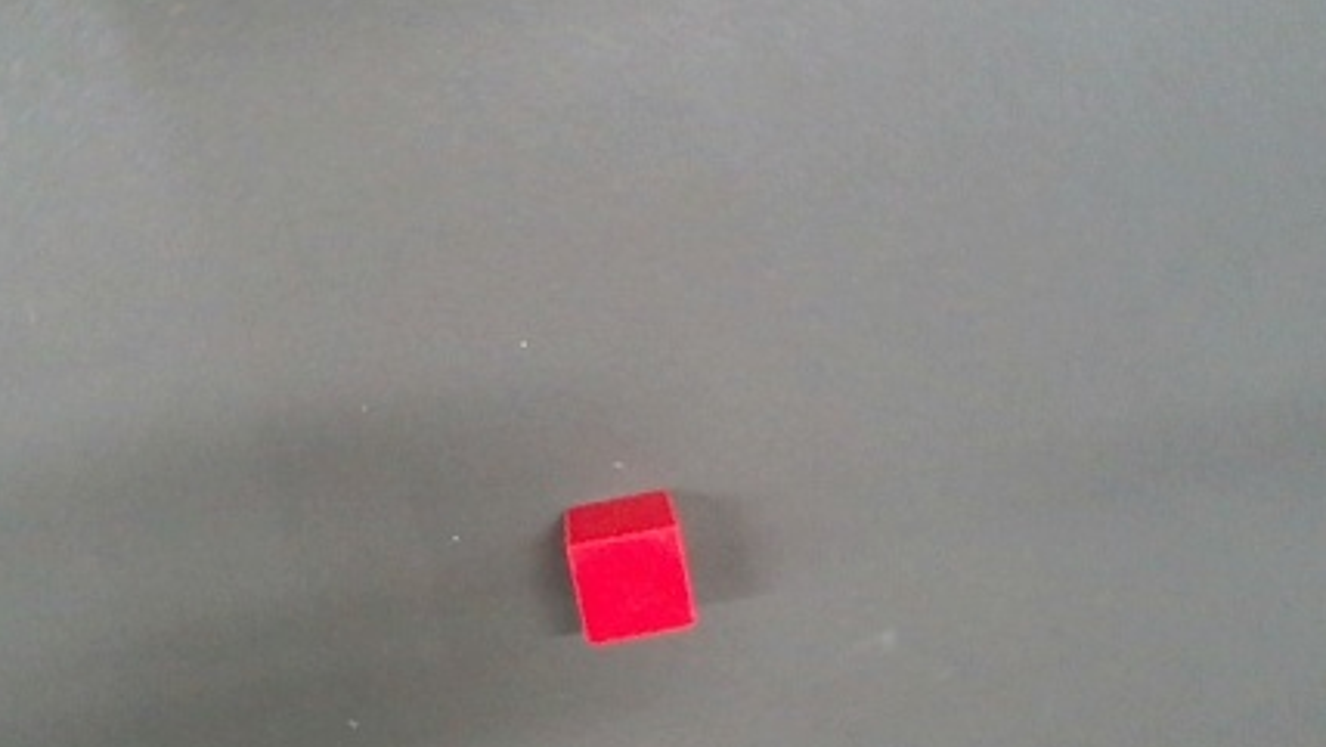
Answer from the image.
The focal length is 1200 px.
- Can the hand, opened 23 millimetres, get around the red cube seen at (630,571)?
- no
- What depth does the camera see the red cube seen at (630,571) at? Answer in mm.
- 377 millimetres
